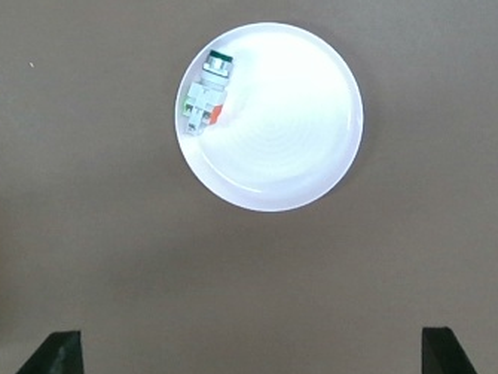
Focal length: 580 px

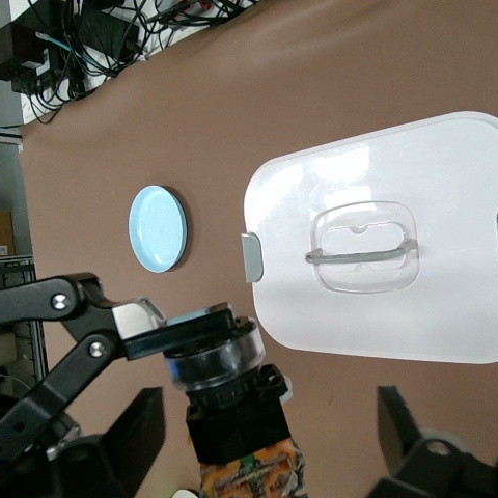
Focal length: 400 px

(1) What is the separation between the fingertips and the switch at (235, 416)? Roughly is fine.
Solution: 11 cm.
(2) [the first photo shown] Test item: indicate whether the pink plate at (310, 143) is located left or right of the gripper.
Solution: The answer is right.
